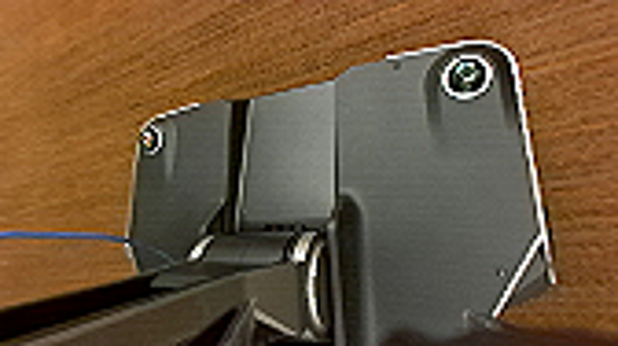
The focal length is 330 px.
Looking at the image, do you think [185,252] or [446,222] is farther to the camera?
[185,252]

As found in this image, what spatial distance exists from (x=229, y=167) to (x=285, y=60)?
0.252 metres

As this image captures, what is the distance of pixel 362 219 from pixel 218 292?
0.230 metres

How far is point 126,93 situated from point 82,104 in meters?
0.211

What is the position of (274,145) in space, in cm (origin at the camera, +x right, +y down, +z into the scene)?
(-5.5, -4.4, 54.1)

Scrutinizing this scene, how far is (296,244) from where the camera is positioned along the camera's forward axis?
366 millimetres

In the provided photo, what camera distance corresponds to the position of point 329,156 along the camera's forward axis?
49.2 cm

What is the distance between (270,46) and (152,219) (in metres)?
0.414

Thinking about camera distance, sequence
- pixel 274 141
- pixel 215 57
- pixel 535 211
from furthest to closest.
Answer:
pixel 215 57
pixel 274 141
pixel 535 211

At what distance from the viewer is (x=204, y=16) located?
2.678 feet

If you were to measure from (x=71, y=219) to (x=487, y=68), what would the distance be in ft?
3.269

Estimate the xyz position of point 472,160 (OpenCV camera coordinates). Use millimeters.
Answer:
(193, -15, 390)

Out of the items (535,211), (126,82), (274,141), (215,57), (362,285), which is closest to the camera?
(535,211)

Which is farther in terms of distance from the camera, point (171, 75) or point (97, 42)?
point (97, 42)

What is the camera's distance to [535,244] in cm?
34.6

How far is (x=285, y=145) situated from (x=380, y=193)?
0.599 ft

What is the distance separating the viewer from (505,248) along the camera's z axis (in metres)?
0.359

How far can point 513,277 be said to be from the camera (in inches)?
13.80

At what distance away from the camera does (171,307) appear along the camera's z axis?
7.66 inches

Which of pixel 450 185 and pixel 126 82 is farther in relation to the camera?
pixel 126 82

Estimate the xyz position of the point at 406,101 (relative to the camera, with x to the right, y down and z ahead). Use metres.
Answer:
(0.128, -0.093, 0.433)

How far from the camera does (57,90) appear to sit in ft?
3.652

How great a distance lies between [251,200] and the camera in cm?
53.8
